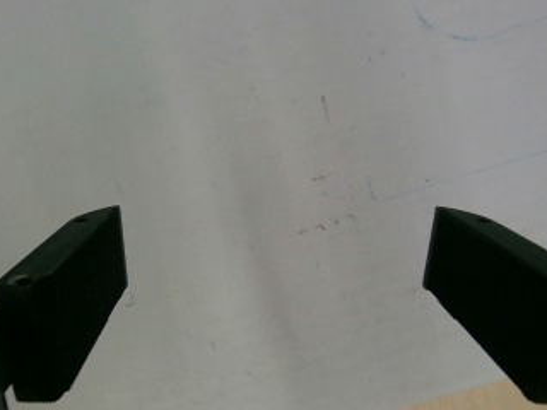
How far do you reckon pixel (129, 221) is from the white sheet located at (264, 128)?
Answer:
roughly 0.093 m
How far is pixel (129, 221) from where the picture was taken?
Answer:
roughly 0.205 m
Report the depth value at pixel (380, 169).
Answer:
roughly 0.216 m
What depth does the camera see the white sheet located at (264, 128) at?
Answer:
roughly 0.210 m
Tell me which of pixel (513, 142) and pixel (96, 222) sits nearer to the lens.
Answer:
pixel (96, 222)
